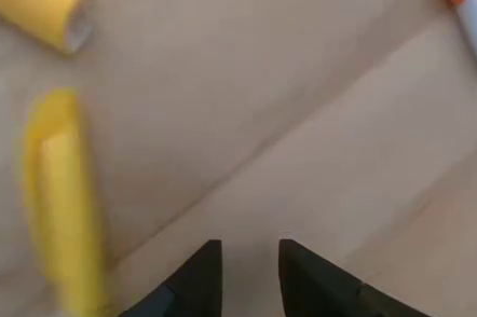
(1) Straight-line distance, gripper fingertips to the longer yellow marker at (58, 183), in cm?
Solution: 6.0
